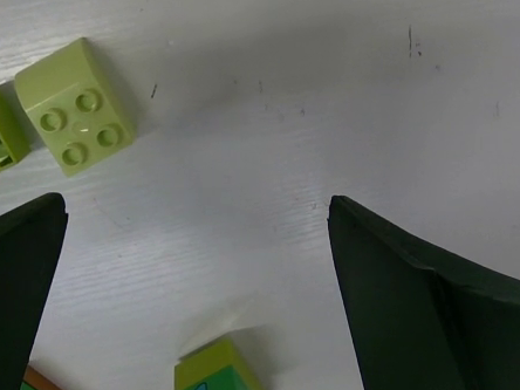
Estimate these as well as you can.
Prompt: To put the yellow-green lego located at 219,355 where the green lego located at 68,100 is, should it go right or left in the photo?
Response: left

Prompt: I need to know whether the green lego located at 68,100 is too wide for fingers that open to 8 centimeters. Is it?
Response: nope

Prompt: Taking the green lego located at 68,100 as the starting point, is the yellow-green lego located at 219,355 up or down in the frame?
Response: down

